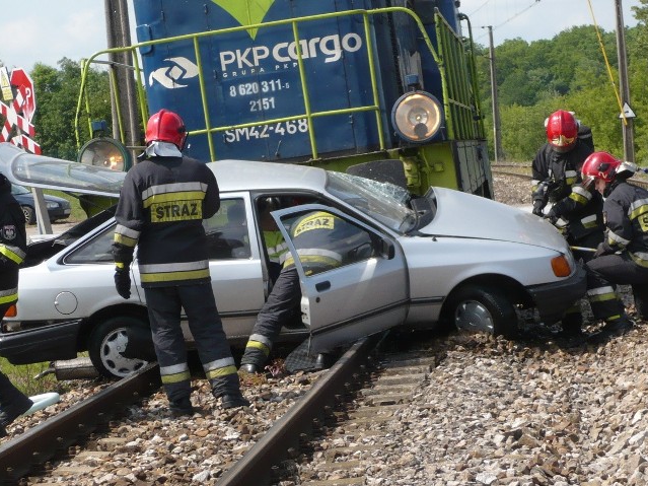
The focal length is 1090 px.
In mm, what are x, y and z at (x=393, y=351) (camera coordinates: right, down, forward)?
(523, 812, 8128)

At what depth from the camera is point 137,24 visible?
10858 millimetres

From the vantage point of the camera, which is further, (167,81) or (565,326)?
(167,81)

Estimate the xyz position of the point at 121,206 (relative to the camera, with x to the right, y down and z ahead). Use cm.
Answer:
(-125, -23, 675)

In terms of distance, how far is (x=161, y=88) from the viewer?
1072 cm

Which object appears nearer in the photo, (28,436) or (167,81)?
(28,436)

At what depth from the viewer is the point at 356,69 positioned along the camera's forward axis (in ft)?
34.1

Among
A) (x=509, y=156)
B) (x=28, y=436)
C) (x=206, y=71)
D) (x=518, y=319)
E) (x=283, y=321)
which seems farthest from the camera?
(x=509, y=156)

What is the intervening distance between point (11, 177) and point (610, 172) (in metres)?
4.53

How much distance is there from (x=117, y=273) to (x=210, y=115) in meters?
4.05

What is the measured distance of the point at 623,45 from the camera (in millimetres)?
34941

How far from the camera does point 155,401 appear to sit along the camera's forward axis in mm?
7206

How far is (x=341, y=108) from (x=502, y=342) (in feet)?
11.7

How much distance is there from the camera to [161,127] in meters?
6.82

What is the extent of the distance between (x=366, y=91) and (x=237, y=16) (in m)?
1.46

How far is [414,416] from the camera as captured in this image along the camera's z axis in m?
6.10

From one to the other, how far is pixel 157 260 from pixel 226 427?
1.20m

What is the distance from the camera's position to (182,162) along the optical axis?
6843 mm

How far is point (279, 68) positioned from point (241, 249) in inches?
124

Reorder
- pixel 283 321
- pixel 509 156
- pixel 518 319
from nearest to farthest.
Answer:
1. pixel 283 321
2. pixel 518 319
3. pixel 509 156

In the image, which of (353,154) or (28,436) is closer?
(28,436)

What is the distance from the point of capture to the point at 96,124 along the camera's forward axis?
10502 mm

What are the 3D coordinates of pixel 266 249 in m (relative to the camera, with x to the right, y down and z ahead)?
(-0.41, 0.04, 7.84)
